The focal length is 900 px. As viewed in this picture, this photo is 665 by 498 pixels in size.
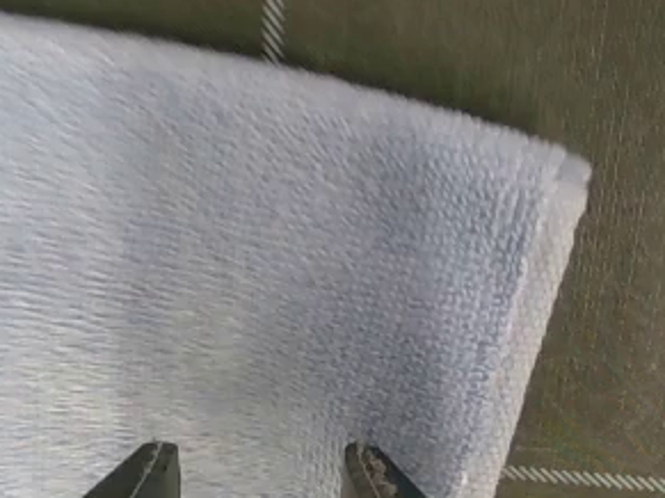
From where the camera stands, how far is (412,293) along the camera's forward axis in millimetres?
153

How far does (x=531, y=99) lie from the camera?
16.0 cm

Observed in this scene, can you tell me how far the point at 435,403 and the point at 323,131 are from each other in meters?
0.05

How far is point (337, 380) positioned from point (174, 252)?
37 millimetres

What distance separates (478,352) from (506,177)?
0.096ft

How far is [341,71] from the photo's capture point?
0.16 metres

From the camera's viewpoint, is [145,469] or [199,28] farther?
[199,28]

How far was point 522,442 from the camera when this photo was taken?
0.571 ft

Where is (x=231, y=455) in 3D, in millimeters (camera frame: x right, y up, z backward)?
(-19, -38, -162)

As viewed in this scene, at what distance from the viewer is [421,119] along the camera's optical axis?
14.9 centimetres

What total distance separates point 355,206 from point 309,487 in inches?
2.05

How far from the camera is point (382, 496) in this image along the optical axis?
0.12m

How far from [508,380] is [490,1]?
64 millimetres

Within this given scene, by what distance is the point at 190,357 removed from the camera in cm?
16.1

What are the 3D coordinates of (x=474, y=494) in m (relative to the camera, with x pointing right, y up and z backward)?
(0.025, -0.043, -0.156)

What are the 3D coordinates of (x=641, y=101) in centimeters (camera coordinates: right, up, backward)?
(5.2, 2.4, -15.9)

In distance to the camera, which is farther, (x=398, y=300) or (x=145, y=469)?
(x=398, y=300)

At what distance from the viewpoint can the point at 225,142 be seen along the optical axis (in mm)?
154

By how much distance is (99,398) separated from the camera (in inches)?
6.41

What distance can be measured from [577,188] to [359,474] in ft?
0.19
